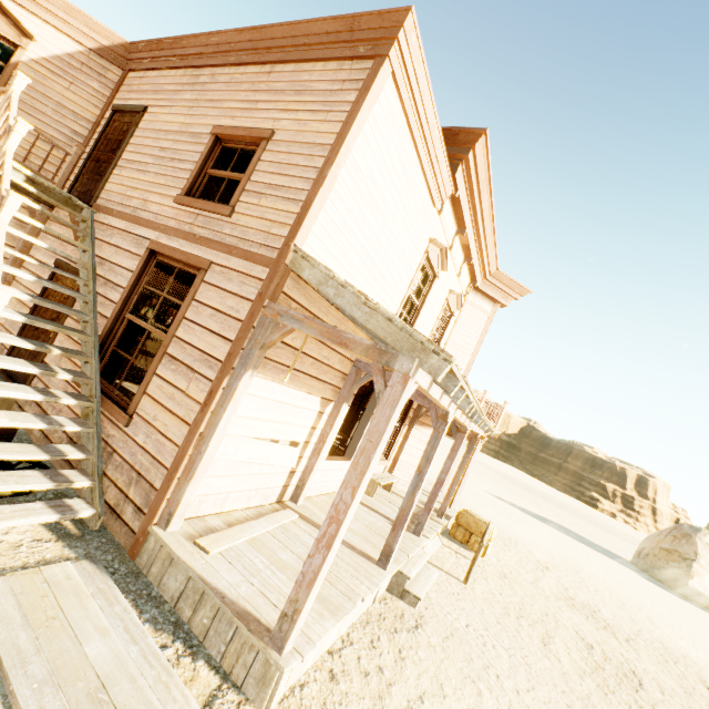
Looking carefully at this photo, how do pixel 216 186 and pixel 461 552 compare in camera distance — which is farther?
pixel 216 186

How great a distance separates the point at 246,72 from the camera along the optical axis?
5.57 m

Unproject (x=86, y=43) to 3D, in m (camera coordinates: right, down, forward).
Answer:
(-5.35, -6.21, 7.09)

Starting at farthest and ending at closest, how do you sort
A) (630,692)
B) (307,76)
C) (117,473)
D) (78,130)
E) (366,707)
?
1. (78,130)
2. (630,692)
3. (307,76)
4. (117,473)
5. (366,707)

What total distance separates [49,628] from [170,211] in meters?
5.08

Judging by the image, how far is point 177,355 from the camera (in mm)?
4500

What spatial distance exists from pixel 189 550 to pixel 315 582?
1603 millimetres

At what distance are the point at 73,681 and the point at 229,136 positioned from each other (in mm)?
6204

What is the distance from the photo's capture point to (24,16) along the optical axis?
683 cm

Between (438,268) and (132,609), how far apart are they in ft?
25.6

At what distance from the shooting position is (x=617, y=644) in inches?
318

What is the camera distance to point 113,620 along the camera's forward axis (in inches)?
122

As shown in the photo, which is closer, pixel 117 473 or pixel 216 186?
pixel 117 473

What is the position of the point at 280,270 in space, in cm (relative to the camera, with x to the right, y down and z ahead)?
(-86, -98, 415)

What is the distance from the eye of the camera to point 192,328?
4520 millimetres

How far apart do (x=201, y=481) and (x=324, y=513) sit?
3.03 metres

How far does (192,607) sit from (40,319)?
4033 millimetres

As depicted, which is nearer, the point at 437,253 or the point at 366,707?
the point at 366,707

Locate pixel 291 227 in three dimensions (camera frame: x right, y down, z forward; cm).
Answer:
(-75, -152, 426)

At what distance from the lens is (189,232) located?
5.03 m

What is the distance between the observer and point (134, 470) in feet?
14.0

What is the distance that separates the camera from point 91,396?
15.4 feet

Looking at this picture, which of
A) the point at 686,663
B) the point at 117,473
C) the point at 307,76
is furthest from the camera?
the point at 686,663
